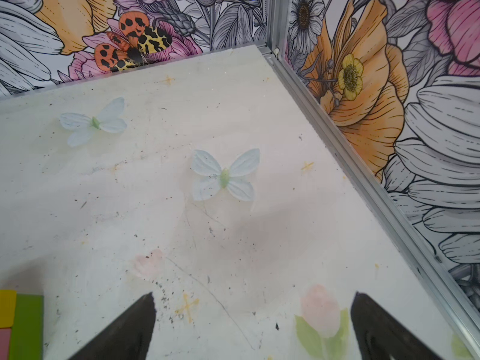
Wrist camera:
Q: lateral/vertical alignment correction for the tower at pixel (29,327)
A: left by 21.0 cm; down by 10.5 cm
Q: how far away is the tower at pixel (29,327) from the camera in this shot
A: 18.9 cm
